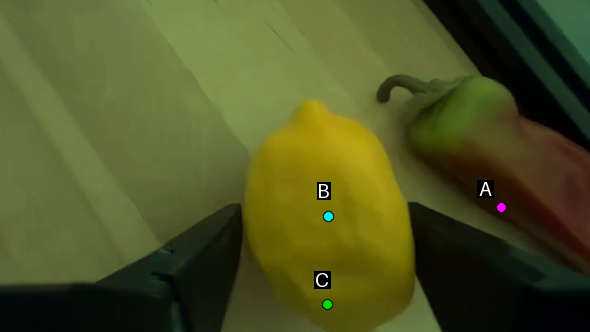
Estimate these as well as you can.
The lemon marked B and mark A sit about 7 cm from each other.
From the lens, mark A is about 11 cm away.
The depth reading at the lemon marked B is 8 cm.
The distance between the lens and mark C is 9 cm.
